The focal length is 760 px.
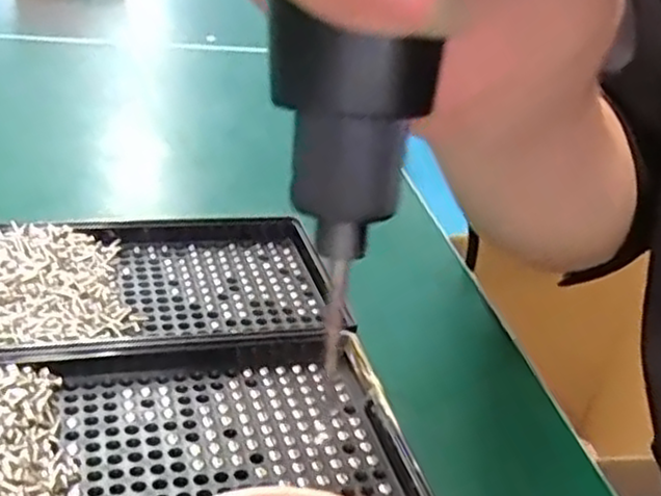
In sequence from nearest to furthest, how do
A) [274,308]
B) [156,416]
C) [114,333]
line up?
1. [156,416]
2. [114,333]
3. [274,308]

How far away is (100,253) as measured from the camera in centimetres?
30.8

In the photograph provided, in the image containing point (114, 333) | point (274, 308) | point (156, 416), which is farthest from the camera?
point (274, 308)

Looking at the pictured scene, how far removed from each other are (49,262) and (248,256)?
0.279ft

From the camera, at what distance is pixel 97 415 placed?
23.0cm

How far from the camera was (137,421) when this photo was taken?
0.754 ft

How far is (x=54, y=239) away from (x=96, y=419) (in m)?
0.10

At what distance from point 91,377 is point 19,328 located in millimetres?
30

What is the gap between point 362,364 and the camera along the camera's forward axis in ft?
0.86

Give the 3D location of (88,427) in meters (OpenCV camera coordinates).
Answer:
(-0.074, 0.055, 0.225)

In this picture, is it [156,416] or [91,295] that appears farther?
[91,295]

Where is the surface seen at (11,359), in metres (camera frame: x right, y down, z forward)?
(-0.103, 0.036, 0.236)

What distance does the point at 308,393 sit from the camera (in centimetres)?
25.4

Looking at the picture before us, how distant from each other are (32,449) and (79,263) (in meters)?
0.10

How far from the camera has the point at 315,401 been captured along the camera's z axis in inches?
9.86

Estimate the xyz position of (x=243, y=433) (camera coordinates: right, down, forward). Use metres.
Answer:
(-0.027, 0.058, 0.232)

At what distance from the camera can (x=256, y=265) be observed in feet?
1.06

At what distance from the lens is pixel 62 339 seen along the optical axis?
0.25m

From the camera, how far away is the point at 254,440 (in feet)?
0.75

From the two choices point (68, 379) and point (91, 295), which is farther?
point (91, 295)

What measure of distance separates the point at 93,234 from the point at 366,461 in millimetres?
158

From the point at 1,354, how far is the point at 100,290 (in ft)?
0.18

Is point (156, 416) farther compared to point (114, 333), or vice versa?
point (114, 333)
